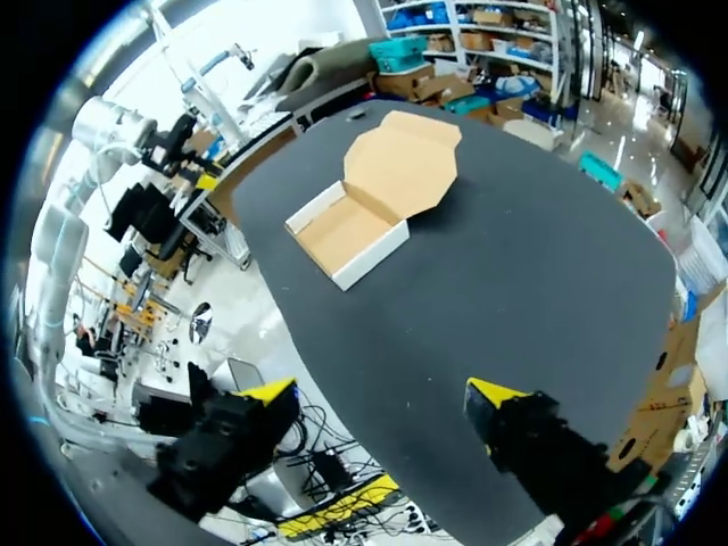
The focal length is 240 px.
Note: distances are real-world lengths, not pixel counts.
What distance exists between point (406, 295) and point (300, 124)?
2.134m

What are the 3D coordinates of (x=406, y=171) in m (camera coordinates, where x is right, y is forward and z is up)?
(0.045, 0.359, 0.199)

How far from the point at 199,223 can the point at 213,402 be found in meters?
2.808

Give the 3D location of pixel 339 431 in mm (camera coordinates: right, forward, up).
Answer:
(-171, 879, -598)

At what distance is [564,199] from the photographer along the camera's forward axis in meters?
0.338

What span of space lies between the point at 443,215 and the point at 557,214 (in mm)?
224

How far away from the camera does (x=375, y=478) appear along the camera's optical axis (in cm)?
77.6

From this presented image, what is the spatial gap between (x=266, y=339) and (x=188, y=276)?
5.290ft

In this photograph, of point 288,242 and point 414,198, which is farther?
point 288,242

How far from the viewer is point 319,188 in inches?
20.92

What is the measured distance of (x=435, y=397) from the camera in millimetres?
275

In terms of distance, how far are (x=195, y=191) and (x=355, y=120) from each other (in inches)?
42.01

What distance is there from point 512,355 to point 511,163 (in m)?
0.409

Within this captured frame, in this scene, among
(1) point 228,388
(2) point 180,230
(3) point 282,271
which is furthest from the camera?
(2) point 180,230

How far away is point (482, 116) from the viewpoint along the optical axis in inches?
57.04

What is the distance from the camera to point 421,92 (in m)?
1.443

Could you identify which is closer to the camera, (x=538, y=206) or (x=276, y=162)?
(x=538, y=206)

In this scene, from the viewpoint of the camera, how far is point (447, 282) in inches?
13.28

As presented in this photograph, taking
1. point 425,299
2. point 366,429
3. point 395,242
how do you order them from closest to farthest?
point 366,429, point 425,299, point 395,242

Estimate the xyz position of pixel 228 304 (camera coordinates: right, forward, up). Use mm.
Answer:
(-1157, 1558, -102)

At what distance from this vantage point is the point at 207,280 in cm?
178.9

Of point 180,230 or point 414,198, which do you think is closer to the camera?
point 414,198

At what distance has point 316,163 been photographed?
0.598 metres
